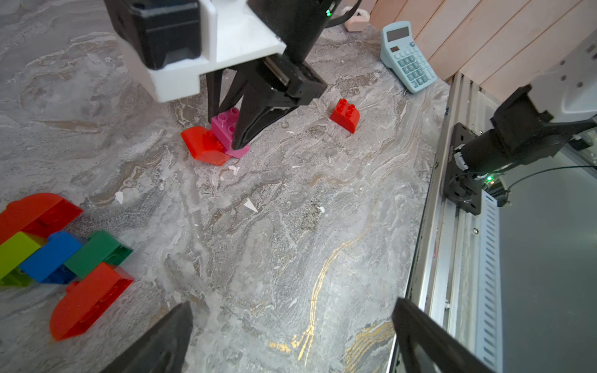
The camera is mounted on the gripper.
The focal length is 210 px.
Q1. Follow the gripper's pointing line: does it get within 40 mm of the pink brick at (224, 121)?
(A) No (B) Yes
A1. A

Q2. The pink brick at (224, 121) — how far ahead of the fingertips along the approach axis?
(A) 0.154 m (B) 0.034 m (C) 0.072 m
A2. A

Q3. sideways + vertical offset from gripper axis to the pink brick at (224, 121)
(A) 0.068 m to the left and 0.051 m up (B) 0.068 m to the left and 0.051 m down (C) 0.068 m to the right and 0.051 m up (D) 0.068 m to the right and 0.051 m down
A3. A

